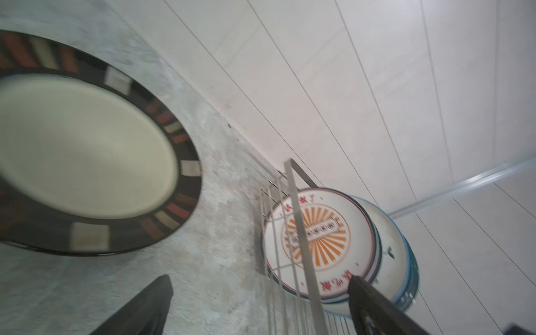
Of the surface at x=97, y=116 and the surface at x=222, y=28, the surface at x=222, y=28 is higher.
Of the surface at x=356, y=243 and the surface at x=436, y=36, the surface at x=356, y=243 is lower.
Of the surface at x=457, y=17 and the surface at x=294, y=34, the surface at x=457, y=17 is higher.
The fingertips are 0.14 m off the counter.
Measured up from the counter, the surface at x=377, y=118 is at 0.31 m.
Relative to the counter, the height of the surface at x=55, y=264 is 0.00 m.
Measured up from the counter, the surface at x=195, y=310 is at 0.00 m.
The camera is 0.21 m above the counter.
